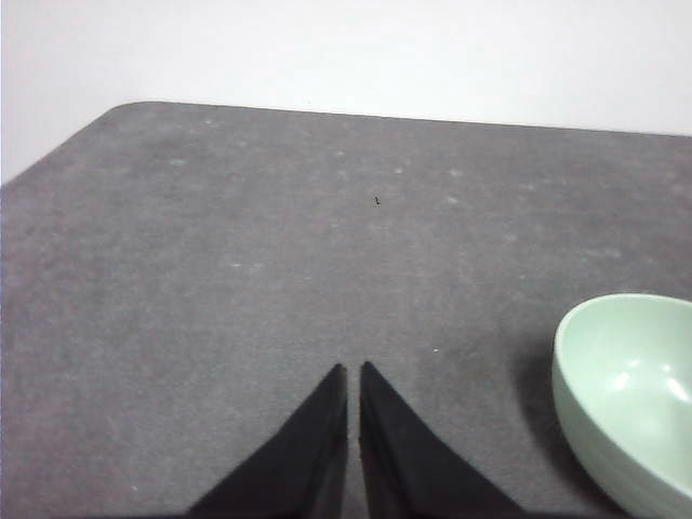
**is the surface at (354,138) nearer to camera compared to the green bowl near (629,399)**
no

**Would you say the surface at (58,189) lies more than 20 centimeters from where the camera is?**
yes

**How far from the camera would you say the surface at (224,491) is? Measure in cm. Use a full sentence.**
The surface at (224,491) appears at a camera distance of 7.2 centimeters.

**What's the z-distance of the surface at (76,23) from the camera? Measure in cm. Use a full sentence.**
Seen from the camera, the surface at (76,23) lies at a depth of 63.0 centimeters.

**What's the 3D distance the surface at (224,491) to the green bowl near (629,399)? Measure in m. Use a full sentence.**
The Euclidean distance from the surface at (224,491) to the green bowl near (629,399) measures 0.266 meters.

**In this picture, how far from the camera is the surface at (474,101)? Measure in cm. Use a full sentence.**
Looking through the camera, the surface at (474,101) is about 70.6 centimeters away.

